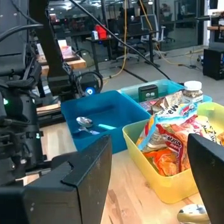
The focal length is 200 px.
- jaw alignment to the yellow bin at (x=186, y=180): Right: 7.1 cm; down: 15.8 cm.
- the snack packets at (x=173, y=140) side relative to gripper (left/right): Right.
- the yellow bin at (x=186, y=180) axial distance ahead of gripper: 16.2 cm.
